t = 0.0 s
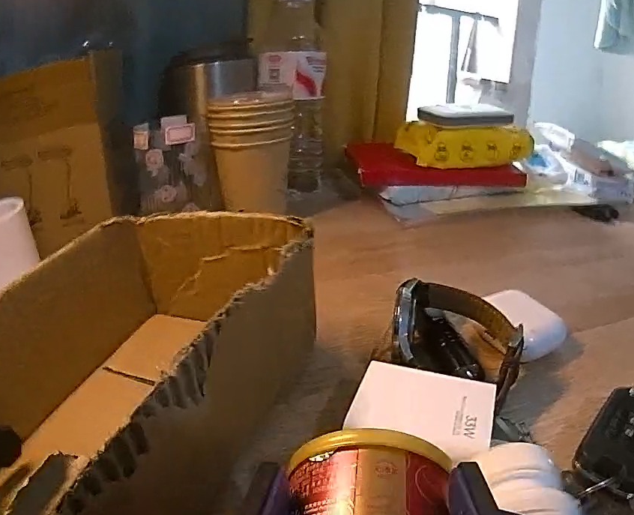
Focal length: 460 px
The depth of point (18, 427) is 17.7 cm.
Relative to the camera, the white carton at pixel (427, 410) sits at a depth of 16.8 cm.
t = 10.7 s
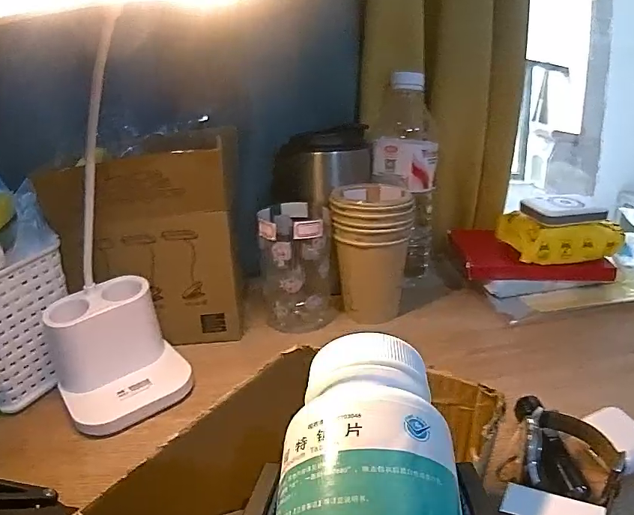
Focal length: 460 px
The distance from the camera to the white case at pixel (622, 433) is 22.9 cm.
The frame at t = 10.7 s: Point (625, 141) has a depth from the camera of 200.7 cm.
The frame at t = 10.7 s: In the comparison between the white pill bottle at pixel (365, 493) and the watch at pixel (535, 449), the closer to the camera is the white pill bottle.
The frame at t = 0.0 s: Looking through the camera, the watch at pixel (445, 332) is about 23.1 cm away.
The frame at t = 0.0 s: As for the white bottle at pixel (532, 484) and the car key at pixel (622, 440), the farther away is the car key.
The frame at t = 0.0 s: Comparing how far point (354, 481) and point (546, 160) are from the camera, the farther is point (546, 160).
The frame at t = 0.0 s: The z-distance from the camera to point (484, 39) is 210.0 cm.
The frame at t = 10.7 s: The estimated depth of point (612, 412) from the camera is 25.0 cm.
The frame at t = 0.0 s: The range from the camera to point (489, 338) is 22.8 cm.
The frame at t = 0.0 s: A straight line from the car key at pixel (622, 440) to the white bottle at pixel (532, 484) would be 7.5 cm long.
